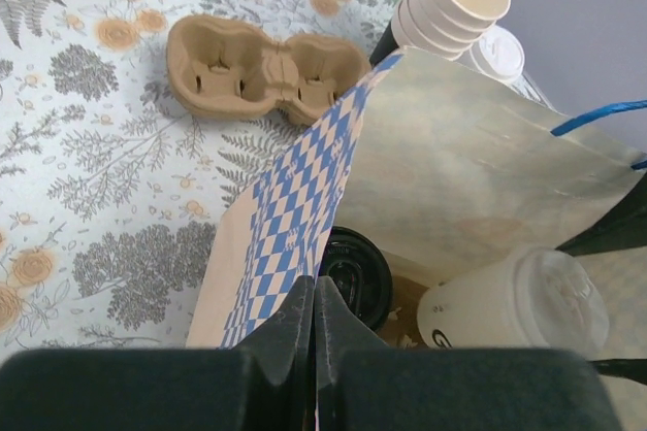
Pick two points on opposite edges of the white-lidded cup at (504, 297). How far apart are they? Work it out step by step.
Physical size ≈ 12.6 cm
Endpoints: (426, 292), (602, 304)
Apparent size = √((602 - 426)² + (304 - 292)²) = 176 px
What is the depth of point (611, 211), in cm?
25.6
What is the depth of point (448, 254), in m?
0.365
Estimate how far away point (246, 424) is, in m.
0.035
